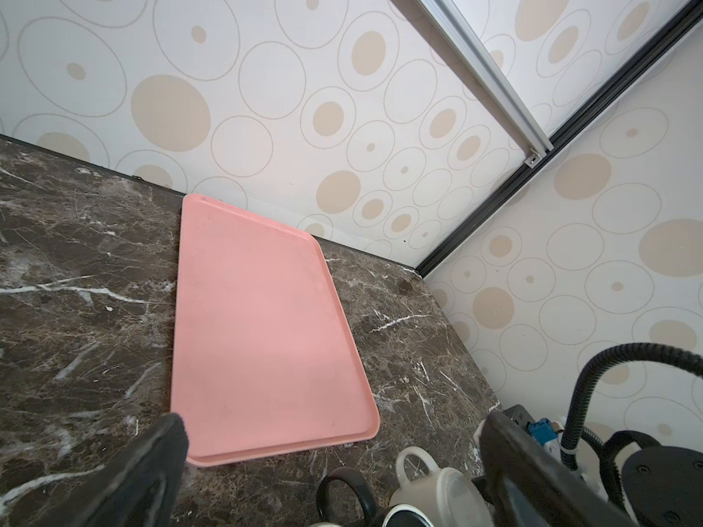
Question: From the camera's perspective, should a hand pushing the rounded loop handle at (406, 453) sideways away from the gripper start on its right or left side?
Answer: Left.

Question: If you had to nudge the mug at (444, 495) out of the gripper's reach, which direction, left or right, in the camera frame would you nudge it?
Answer: Right.

Question: Towing the dark handle at (368, 506) and the rounded loop handle at (406, 453) away from the lens together, is the rounded loop handle at (406, 453) the trailing one?
Answer: No.

